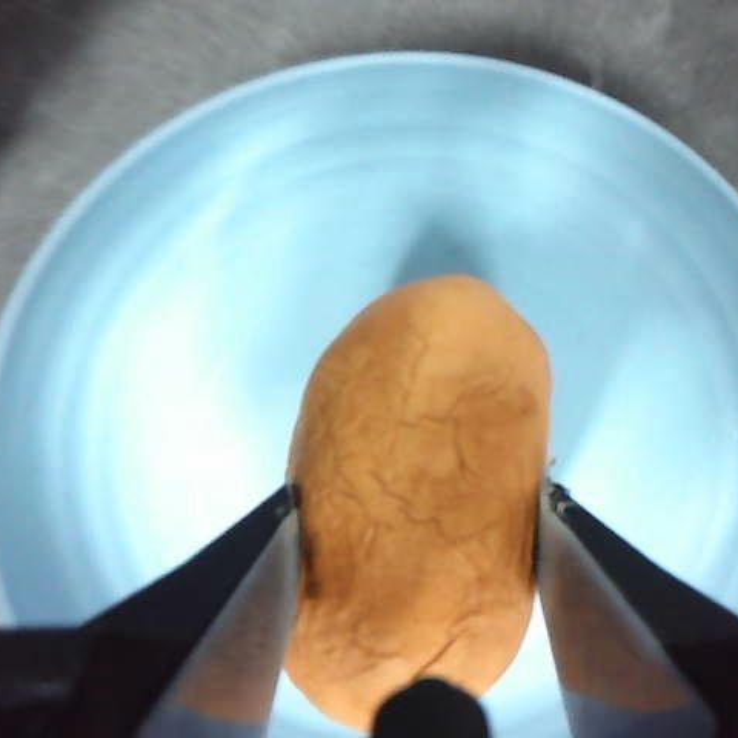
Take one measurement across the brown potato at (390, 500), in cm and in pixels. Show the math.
Real size ≈ 4.1 cm
Endpoints: (301, 496), (536, 509)
Size in pixels = √((536 - 301)² + (509 - 496)²) = 235 px
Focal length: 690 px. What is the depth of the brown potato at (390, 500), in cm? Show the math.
Depth = focal length × real size / size in pixels = 690 × 4.1 / 235 = 12.0 cm
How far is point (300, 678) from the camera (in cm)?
11.8
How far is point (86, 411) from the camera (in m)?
0.17
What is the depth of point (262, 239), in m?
0.17
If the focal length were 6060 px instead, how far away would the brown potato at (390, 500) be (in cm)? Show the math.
Depth = focal length × real size / size in pixels = 6060 × 4.1 / 235 = 105.7 cm
